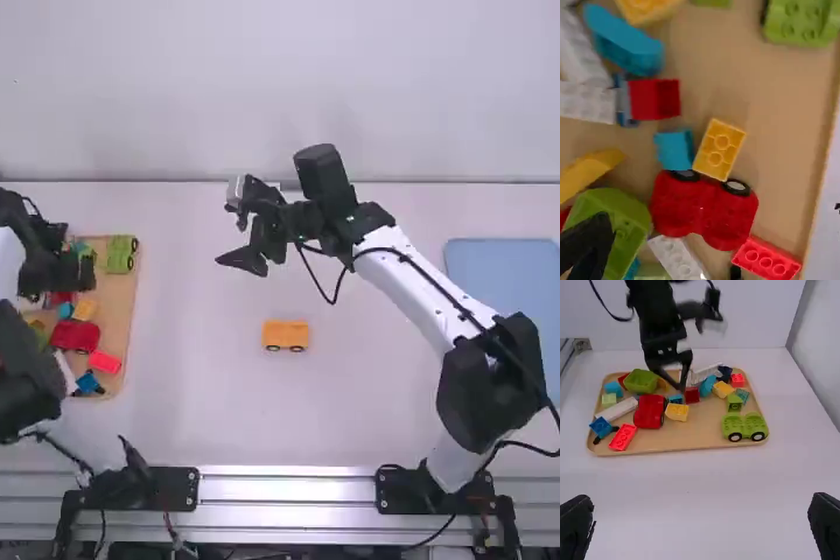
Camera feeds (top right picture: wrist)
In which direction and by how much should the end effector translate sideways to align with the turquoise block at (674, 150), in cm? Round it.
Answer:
My estimate is 4 centimetres to the left.
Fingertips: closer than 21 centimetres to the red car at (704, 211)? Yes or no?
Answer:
Yes
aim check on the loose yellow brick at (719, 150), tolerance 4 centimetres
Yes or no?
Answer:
Yes
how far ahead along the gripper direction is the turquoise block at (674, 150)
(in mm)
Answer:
Close to 105 millimetres.
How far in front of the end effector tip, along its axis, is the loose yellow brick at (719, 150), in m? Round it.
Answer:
Something like 0.11 metres.
